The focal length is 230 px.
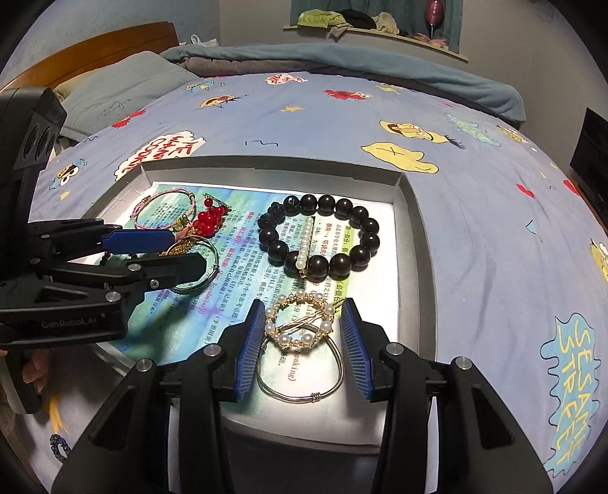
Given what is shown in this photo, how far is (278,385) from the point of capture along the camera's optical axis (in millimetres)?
105

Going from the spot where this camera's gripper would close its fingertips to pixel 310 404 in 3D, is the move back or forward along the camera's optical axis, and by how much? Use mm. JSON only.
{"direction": "back", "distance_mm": 32}

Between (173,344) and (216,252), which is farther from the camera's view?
(216,252)

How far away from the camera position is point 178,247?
170mm

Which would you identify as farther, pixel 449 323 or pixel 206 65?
pixel 206 65

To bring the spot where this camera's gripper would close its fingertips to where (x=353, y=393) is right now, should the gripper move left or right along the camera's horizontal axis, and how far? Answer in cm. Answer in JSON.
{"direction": "right", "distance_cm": 2.5}

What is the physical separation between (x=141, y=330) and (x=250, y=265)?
9.1 centimetres

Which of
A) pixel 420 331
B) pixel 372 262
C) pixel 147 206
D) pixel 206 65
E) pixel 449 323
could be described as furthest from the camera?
pixel 206 65

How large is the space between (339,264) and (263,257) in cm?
5.4

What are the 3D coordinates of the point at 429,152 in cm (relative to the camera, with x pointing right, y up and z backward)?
(18.6, 13.9, -28.0)

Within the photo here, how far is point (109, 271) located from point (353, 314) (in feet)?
0.383

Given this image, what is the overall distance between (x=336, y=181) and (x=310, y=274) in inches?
3.56

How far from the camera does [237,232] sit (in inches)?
7.10

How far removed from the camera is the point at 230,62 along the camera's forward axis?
796 mm

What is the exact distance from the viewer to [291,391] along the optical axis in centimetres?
10.2

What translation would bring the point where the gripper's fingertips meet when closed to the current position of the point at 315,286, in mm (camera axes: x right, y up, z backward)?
(8, 13, -16)

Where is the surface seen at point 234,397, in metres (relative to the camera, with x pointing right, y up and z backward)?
(-0.022, -0.049, -0.063)

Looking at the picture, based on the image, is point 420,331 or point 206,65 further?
point 206,65

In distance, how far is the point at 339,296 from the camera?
0.139 meters

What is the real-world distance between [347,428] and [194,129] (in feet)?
1.535

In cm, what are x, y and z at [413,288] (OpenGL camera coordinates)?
(6.4, -2.3, -12.1)

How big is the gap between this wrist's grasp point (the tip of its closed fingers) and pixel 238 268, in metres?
0.058

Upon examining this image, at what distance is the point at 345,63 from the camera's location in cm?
73.4

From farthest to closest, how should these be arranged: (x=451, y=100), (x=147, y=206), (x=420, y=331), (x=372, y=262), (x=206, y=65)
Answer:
(x=206, y=65)
(x=451, y=100)
(x=147, y=206)
(x=372, y=262)
(x=420, y=331)

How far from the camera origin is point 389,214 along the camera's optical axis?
0.599ft

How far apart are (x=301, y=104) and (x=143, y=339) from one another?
501 millimetres

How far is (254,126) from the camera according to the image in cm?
34.6
